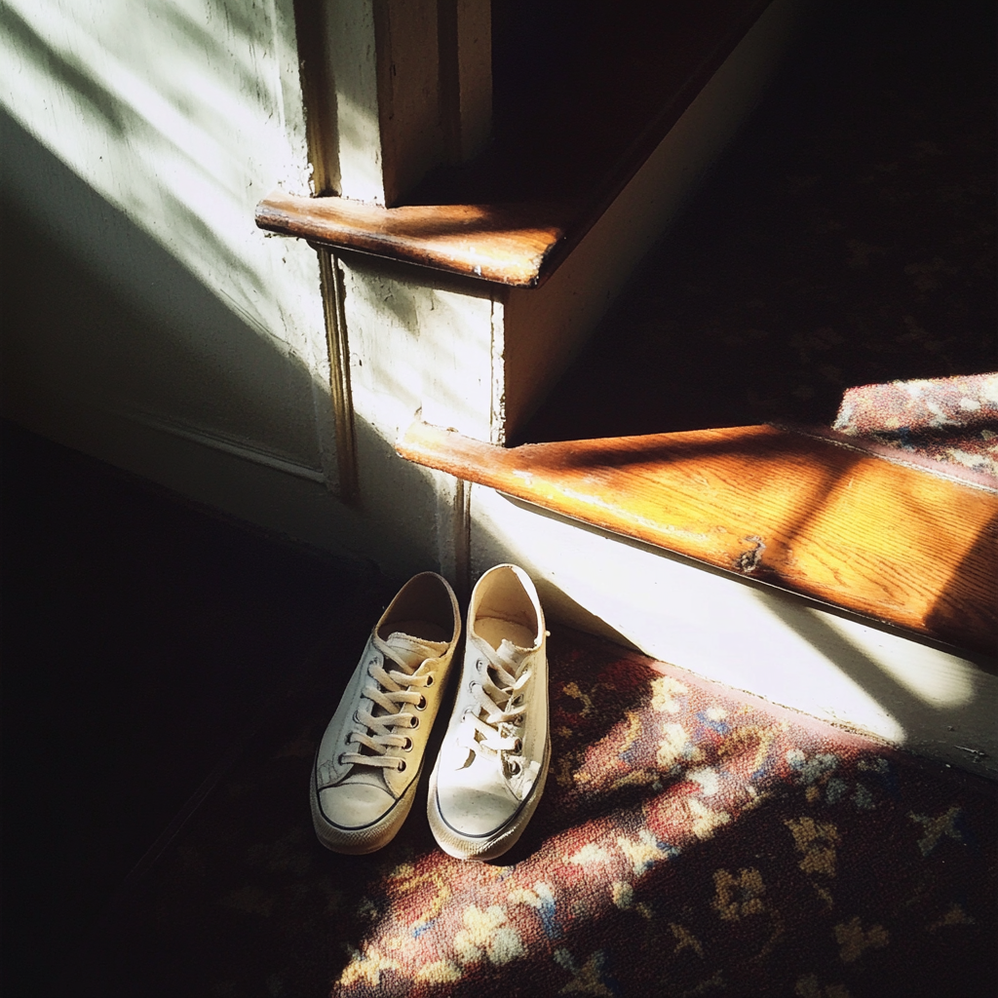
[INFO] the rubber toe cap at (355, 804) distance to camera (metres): 0.97
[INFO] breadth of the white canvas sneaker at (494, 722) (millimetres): 83
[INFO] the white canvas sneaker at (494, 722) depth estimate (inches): 39
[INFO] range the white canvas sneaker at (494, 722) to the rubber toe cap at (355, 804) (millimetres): 135
